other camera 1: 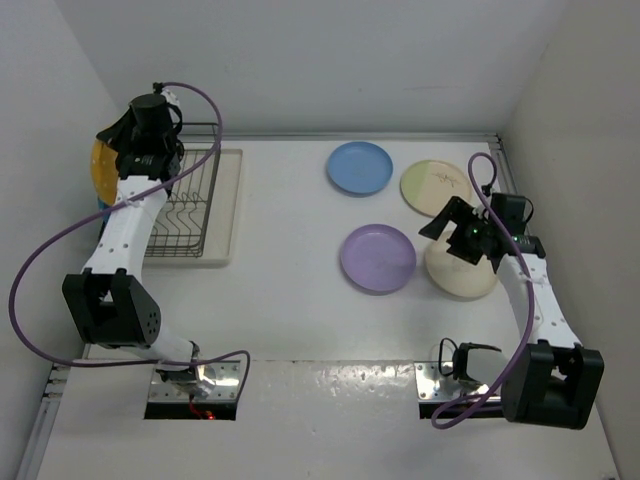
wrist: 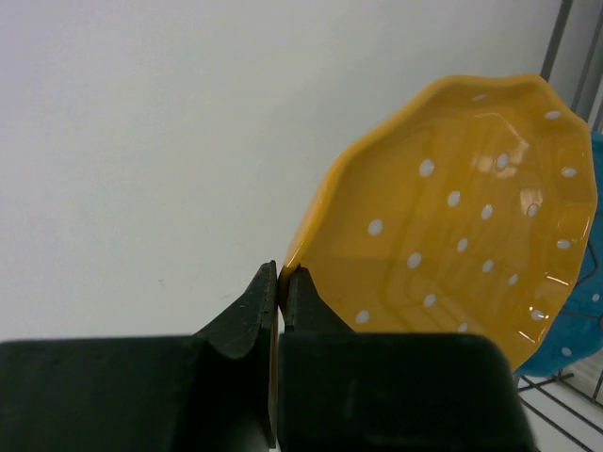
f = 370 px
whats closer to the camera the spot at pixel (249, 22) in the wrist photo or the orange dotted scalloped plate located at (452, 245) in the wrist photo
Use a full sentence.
The spot at pixel (249, 22) in the wrist photo and the orange dotted scalloped plate located at (452, 245) in the wrist photo differ in depth, and the closer of them is the orange dotted scalloped plate located at (452, 245) in the wrist photo.
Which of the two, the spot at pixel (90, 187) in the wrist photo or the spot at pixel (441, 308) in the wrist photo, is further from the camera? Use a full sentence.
Of the two, the spot at pixel (90, 187) in the wrist photo and the spot at pixel (441, 308) in the wrist photo, the farther is the spot at pixel (90, 187) in the wrist photo.
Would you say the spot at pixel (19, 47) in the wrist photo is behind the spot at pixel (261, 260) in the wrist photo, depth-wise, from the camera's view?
No.
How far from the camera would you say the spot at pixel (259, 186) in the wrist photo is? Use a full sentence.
The z-distance from the camera to the spot at pixel (259, 186) in the wrist photo is 355 millimeters.
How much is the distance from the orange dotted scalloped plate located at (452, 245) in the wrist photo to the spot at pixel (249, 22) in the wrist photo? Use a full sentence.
The distance from the orange dotted scalloped plate located at (452, 245) in the wrist photo to the spot at pixel (249, 22) in the wrist photo is 251 millimeters.
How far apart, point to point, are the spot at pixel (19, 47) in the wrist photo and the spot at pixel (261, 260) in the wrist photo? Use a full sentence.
The actual distance between the spot at pixel (19, 47) in the wrist photo and the spot at pixel (261, 260) in the wrist photo is close to 255 millimeters.
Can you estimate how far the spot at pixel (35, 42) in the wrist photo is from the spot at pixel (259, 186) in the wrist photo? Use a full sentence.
The direct distance between the spot at pixel (259, 186) in the wrist photo and the spot at pixel (35, 42) in the wrist photo works out to 200 millimeters.
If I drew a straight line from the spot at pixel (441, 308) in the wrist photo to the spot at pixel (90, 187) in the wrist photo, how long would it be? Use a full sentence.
The real-world distance between the spot at pixel (441, 308) in the wrist photo and the spot at pixel (90, 187) in the wrist photo is approximately 284 millimeters.
